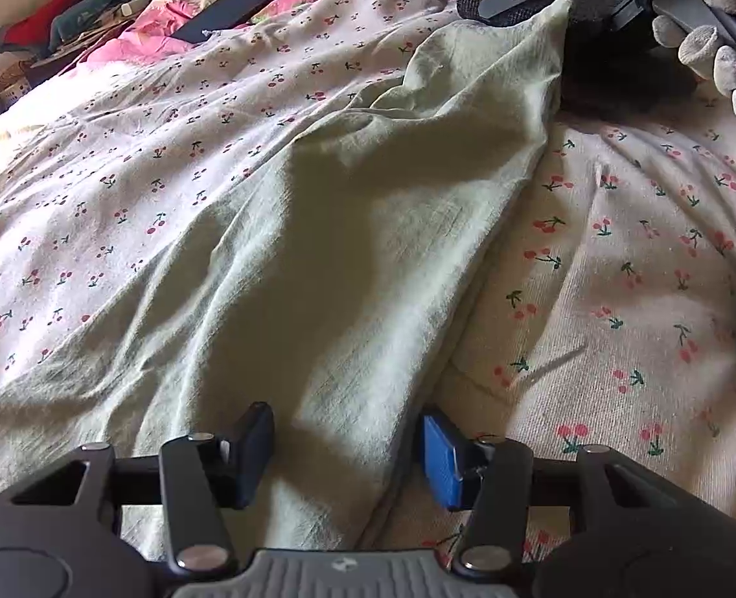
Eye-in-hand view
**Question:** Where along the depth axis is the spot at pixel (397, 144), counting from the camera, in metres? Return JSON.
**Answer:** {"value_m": 0.224}

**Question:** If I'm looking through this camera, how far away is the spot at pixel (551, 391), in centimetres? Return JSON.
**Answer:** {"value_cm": 15.3}

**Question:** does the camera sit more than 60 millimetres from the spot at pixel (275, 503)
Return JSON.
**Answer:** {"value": true}

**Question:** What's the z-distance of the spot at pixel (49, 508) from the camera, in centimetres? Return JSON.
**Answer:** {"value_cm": 6.1}

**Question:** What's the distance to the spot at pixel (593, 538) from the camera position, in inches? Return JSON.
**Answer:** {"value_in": 2.4}

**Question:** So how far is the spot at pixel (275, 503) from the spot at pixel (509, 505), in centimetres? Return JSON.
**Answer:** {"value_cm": 8.2}

